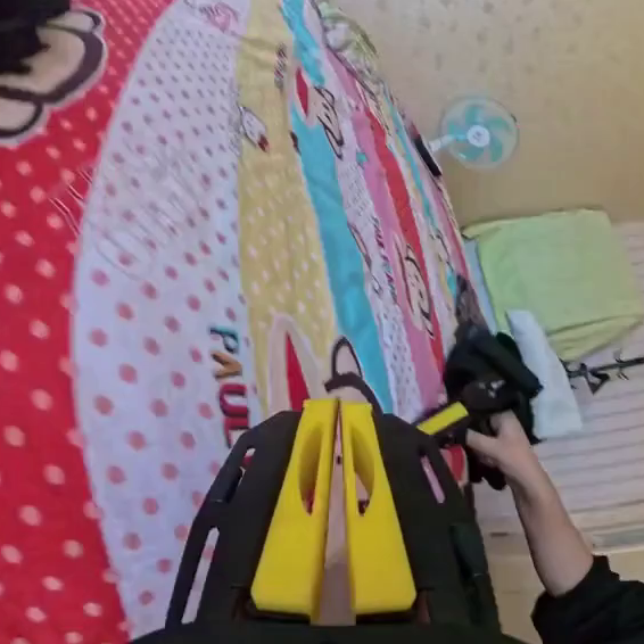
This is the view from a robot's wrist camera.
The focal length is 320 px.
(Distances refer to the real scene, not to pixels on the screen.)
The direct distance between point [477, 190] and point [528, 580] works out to 239.2 cm.
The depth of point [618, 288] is 175.7 cm.
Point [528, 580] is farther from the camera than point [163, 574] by 82.8 cm.
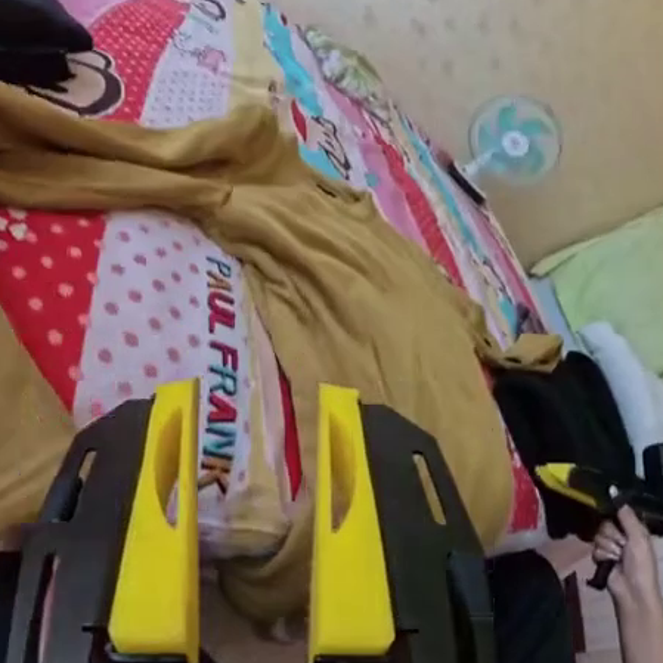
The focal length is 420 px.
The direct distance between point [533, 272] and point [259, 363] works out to 255.9 cm.
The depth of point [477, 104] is 171.0 cm.
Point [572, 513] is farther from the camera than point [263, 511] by 34.3 cm.
